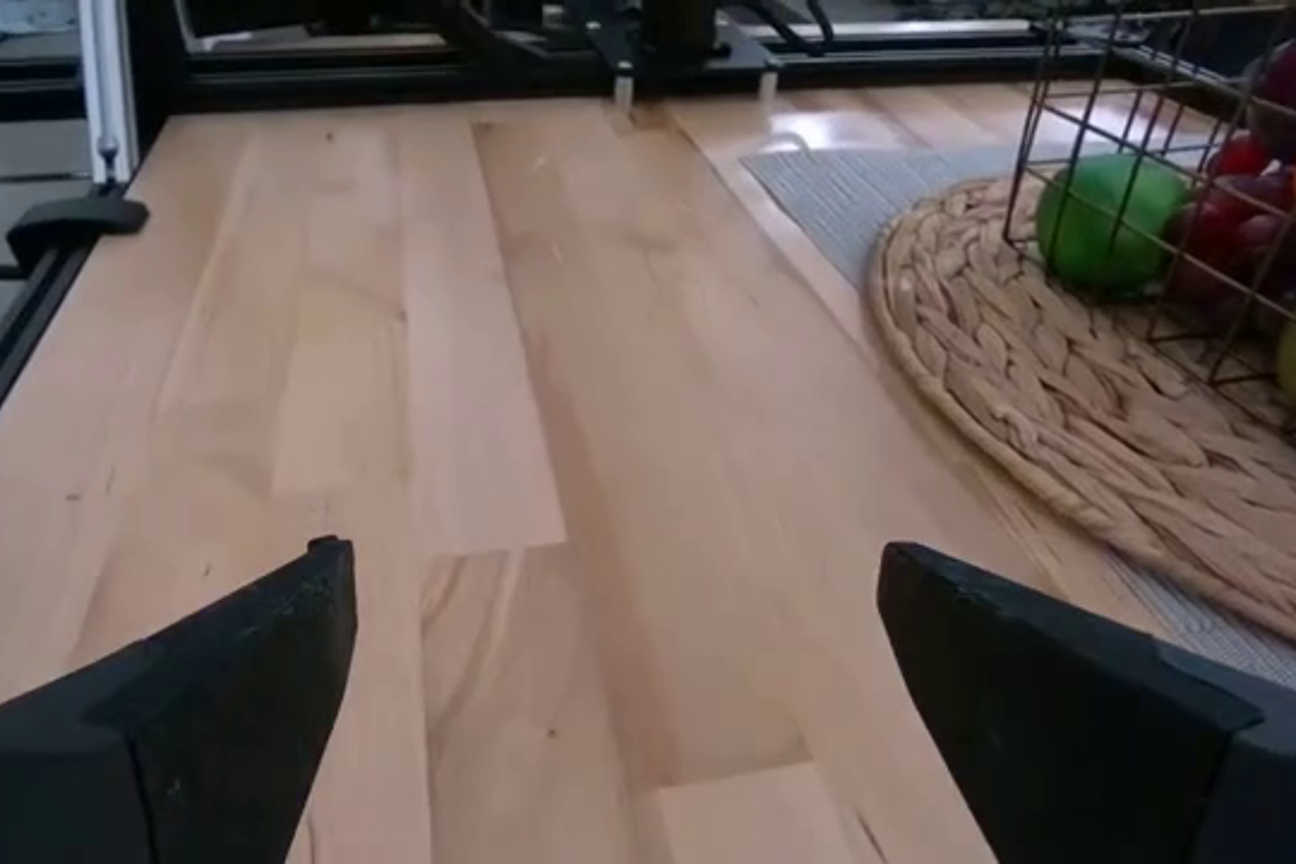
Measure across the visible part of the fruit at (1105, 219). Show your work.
Physical span ≈ 5.7 cm
Edge pixels: (1082, 289), (1127, 155)
Apparent span = √((1127 - 1082)² + (289 - 155)²) = 141 px
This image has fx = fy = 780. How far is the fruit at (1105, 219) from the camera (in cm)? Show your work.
Depth = focal length × physical span / apparent span = 780 × 5.7 / 141 = 31.5 cm
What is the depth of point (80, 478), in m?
0.255
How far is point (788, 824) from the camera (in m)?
0.176
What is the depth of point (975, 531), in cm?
24.4
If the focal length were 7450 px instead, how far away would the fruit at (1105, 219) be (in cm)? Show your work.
Depth = focal length × physical span / apparent span = 7450 × 5.7 / 141 = 301.2 cm
